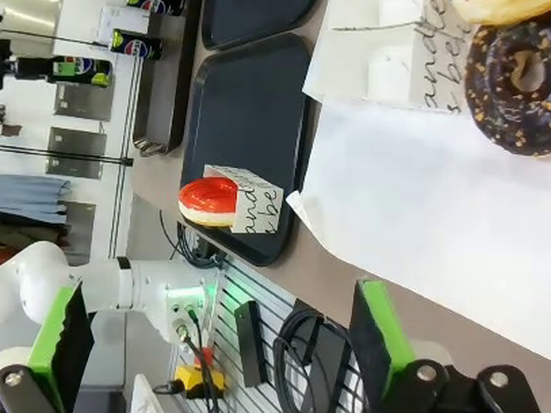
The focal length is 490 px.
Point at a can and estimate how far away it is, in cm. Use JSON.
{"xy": [133, 44], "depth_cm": 99.9}
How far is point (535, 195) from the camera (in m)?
0.245
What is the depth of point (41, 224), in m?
3.571
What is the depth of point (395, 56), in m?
0.325
